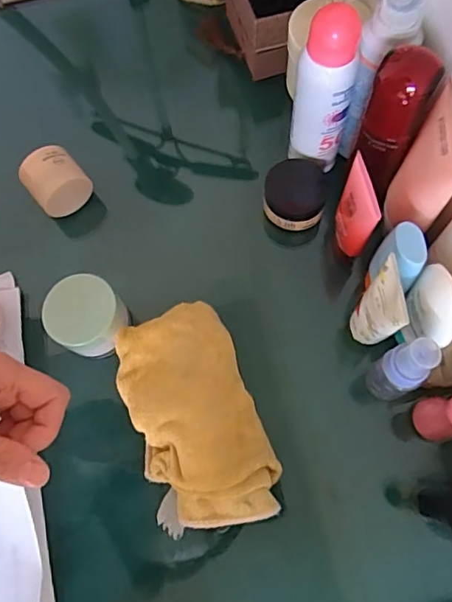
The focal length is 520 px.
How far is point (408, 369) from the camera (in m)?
0.352
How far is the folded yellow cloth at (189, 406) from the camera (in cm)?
38.8
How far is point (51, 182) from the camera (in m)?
0.454
